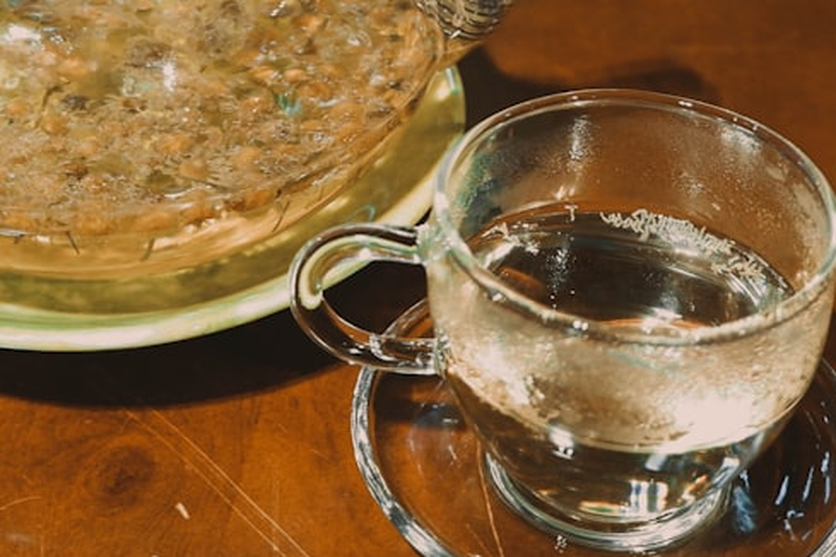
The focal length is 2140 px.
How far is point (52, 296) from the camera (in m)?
0.46
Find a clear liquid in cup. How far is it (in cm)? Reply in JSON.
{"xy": [621, 368], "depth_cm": 36.9}
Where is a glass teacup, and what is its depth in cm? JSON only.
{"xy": [607, 306], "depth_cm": 42.8}
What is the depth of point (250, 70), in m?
0.45
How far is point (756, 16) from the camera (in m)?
0.56
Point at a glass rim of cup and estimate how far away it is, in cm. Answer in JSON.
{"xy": [621, 332], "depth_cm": 36.3}
